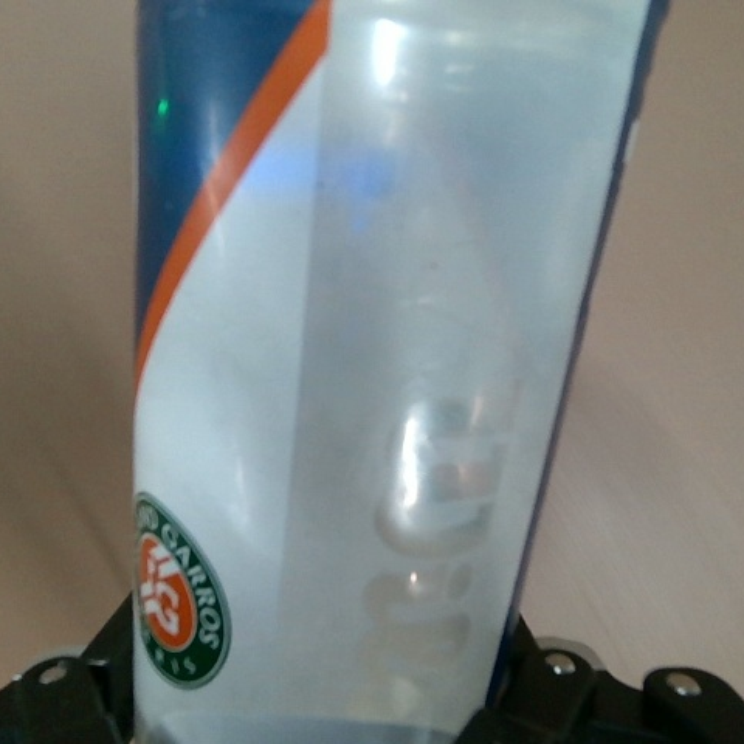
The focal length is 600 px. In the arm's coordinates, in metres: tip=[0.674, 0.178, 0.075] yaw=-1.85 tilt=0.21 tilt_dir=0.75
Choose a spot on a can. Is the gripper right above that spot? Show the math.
Can: at (358, 357)
Spot straight below the gripper: (368, 523)
Gap right in the image ≈ 0.026 m
Gap up in the image ≈ 0.062 m
Image right, in the arm's axes = (cos(yaw), sin(yaw)) = (cos(-1.85), sin(-1.85)) = (-0.276, -0.961)
Image up, in the arm's axes = (-sin(yaw), cos(yaw)) = (0.961, -0.276)
Move = gap right * image right + gap up * image up = 0.026 * (-0.276, -0.961) + 0.062 * (0.961, -0.276) = (0.052, -0.042) m
New position = tip + move = (0.674, 0.178) + (0.052, -0.042) = (0.726, 0.136) m
Distance to move = sqrt(0.052^2 + (-0.042)^2) = 0.067 m
Lined up (within 0.02 m)? 0.067 >= 0.02, so no
